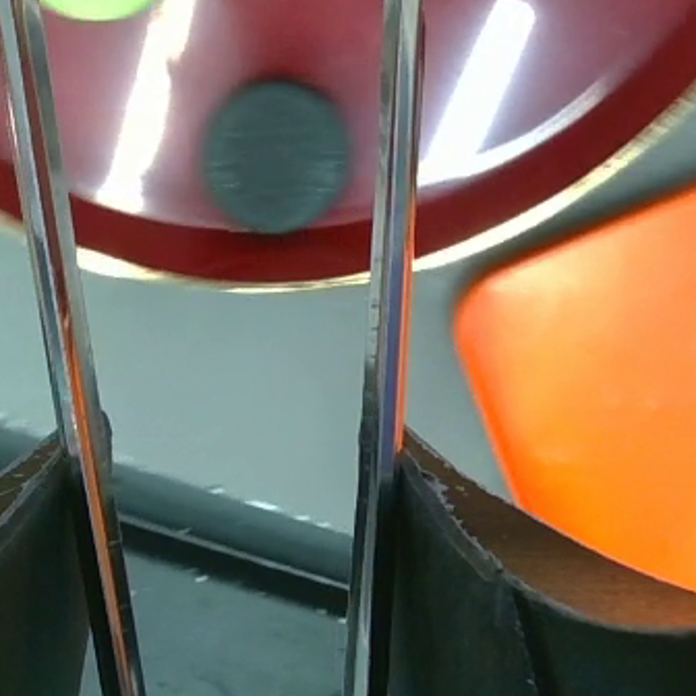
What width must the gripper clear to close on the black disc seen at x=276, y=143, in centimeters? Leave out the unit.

4.3

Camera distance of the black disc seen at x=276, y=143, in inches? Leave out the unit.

9.2

